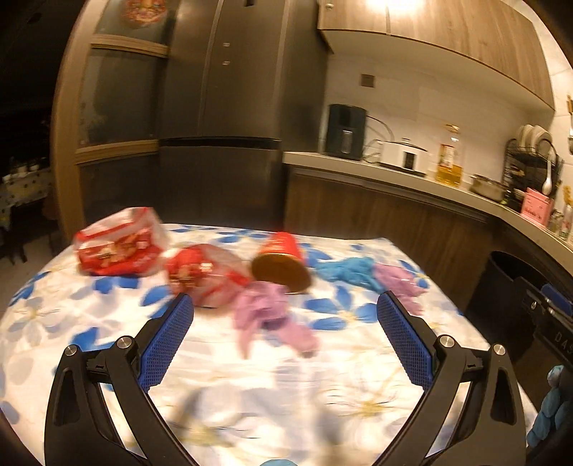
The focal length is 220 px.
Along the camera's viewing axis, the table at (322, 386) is 16 cm out.
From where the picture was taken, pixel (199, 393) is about 14 cm away.
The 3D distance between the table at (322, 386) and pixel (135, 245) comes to 28 cm.
